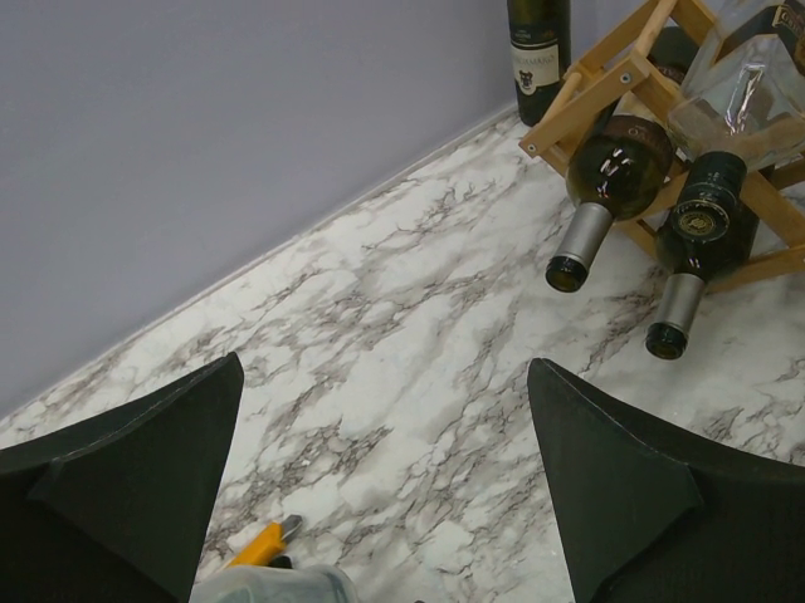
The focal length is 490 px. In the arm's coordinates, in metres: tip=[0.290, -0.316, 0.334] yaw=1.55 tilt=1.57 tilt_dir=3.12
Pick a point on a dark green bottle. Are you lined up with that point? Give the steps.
Dark green bottle: at (697, 263)
Spot straight below the gripper: (493, 580)
Gap right in the image ≈ 0.201 m
Gap up in the image ≈ 0.203 m
Image right, in the arm's axes = (cos(yaw), sin(yaw)) = (cos(1.55), sin(1.55)) = (0.021, 1.000)
Image up, in the arm's axes = (-sin(yaw), cos(yaw)) = (-1.000, 0.021)
Move = gap right · image right + gap up · image up = 0.201 · (0.021, 1.000) + 0.203 · (-1.000, 0.021) = (-0.199, 0.205) m
Goal = tip + move = (0.290, -0.316) + (-0.199, 0.205) = (0.091, -0.111) m
Distance to move = √((-0.199)² + 0.205²) = 0.286 m
Lined up (within 0.02 m)? 0.286 ≥ 0.02, so no
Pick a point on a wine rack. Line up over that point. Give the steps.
Wine rack: at (591, 87)
Spot straight below the gripper: (493, 580)
Gap right in the image ≈ 0.130 m
Gap up in the image ≈ 0.281 m
Image right, in the arm's axes = (cos(yaw), sin(yaw)) = (cos(1.55), sin(1.55)) = (0.021, 1.000)
Image up, in the arm's axes = (-sin(yaw), cos(yaw)) = (-1.000, 0.021)
Move = gap right · image right + gap up · image up = 0.130 · (0.021, 1.000) + 0.281 · (-1.000, 0.021) = (-0.278, 0.136) m
Goal = tip + move = (0.290, -0.316) + (-0.278, 0.136) = (0.012, -0.180) m
Distance to move = √((-0.278)² + 0.136²) = 0.309 m
Lined up before the move (within 0.02 m)? 0.309 ≥ 0.02, so no
